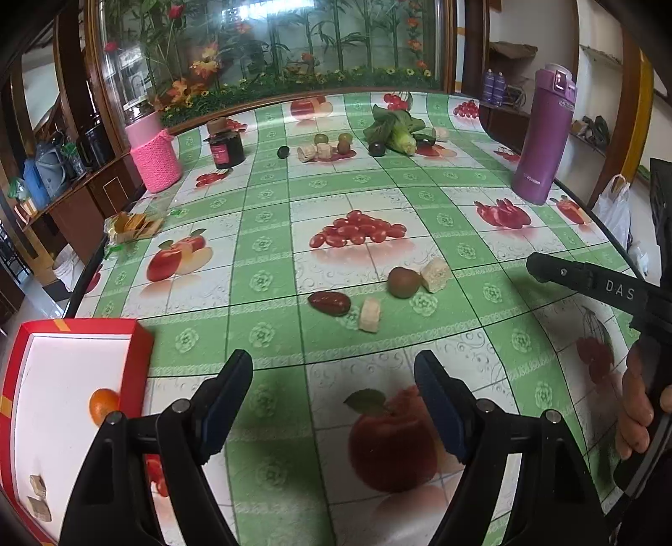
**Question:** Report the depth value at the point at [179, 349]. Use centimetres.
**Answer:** 17.6 centimetres

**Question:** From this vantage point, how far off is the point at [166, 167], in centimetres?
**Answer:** 34.9 centimetres

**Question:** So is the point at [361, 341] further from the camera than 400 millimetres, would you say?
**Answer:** No

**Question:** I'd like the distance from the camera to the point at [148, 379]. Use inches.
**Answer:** 6.2 inches

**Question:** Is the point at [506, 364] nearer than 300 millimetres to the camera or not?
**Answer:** Yes

